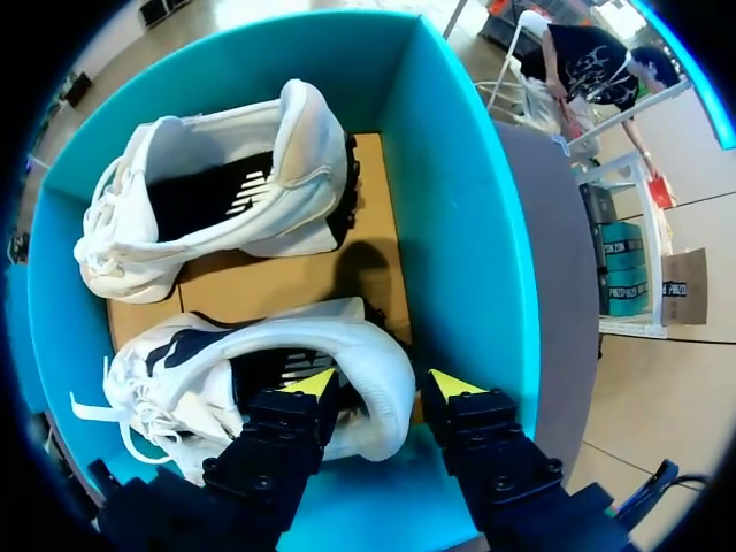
Query: Next, the distance between pixel [204, 250] and the teal shoebox near [460, 207].
(A) 0.223 metres
(B) 0.391 metres
(C) 0.127 metres
(D) 0.687 metres
Result: (C) 0.127 metres
Query: Am I right that pixel [585, 228] is closer to the camera than pixel [214, 161], or not?
(A) Yes
(B) No
Result: (B) No
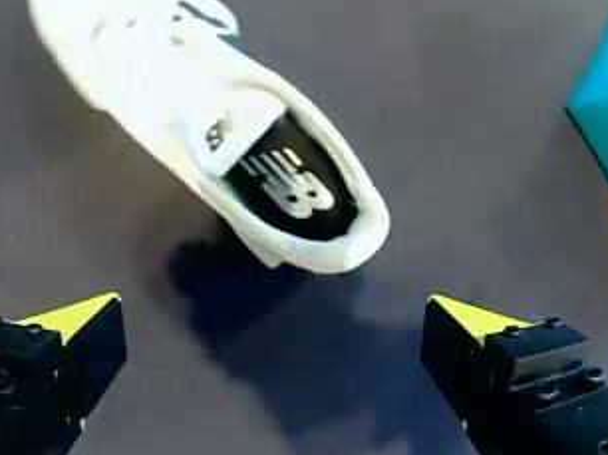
Query: Next, the distance between pixel [40, 356] and pixel [495, 86].
(A) 0.355 metres
(B) 0.752 metres
Result: (A) 0.355 metres
Query: Am I right that the shoe near [199, 130] is closer to the camera than pixel [40, 356], or not?
(A) Yes
(B) No
Result: (B) No
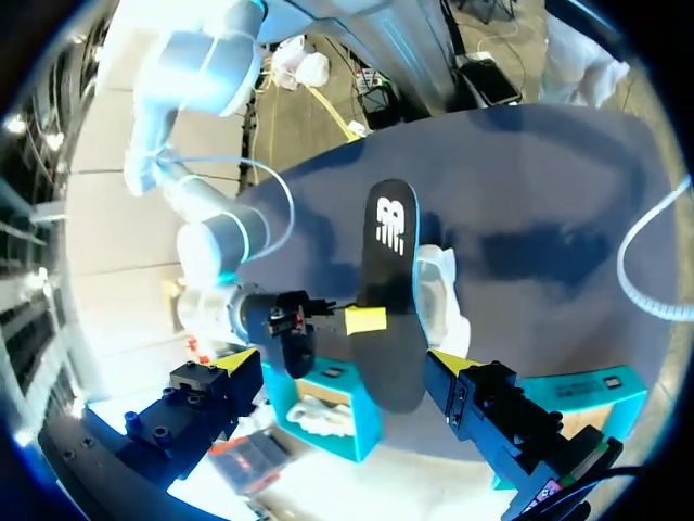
Query: Next, the distance between the insole near [390, 294] and pixel [321, 113].
(A) 4.080 metres
(B) 6.041 metres
(C) 2.756 metres
(D) 1.862 metres
Result: (D) 1.862 metres
Query: Am I right that pixel [518, 188] is closer to the camera than the insole near [390, 294], or not?
(A) No
(B) Yes
Result: (A) No
